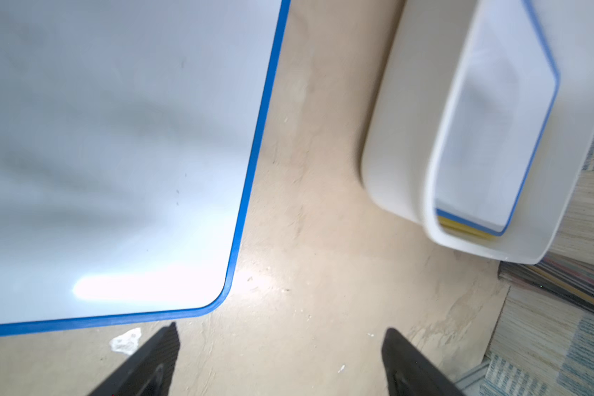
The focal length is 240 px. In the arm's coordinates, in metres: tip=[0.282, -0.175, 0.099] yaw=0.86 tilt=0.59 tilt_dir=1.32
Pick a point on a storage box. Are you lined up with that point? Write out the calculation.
Storage box: at (401, 139)
Spot straight below the gripper: (220, 260)
Error right in the image ≈ 0.117 m
Error up in the image ≈ 0.076 m
Image right, in the arm's axes = (cos(yaw), sin(yaw)) = (cos(0.86), sin(0.86)) = (0.652, 0.758)
Image up, in the arm's axes = (-sin(yaw), cos(yaw)) = (-0.758, 0.652)
Move = error right * image right + error up * image up = 0.117 * (0.652, 0.758) + 0.076 * (-0.758, 0.652) = (0.019, 0.138) m
Target = tip + move = (0.282, -0.175) + (0.019, 0.138) = (0.301, -0.037) m
Length of the move = sqrt(0.019^2 + 0.138^2) = 0.139 m
Lined up (within 0.02 m)? 0.139 >= 0.02, so no
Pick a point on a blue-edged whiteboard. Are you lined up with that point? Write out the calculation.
Blue-edged whiteboard: at (99, 166)
Spot straight below the gripper: (220, 260)
Error right in the image ≈ -0.058 m
Error up in the image ≈ 0.063 m
Image right, in the arm's axes = (cos(yaw), sin(yaw)) = (cos(0.86), sin(0.86)) = (0.652, 0.758)
Image up, in the arm's axes = (-sin(yaw), cos(yaw)) = (-0.758, 0.652)
Move = error right * image right + error up * image up = -0.058 * (0.652, 0.758) + 0.063 * (-0.758, 0.652) = (-0.086, -0.003) m
Target = tip + move = (0.282, -0.175) + (-0.086, -0.003) = (0.196, -0.178) m
Length of the move = sqrt((-0.086)^2 + (-0.003)^2) = 0.086 m
Lined up (within 0.02 m)? 0.086 >= 0.02, so no
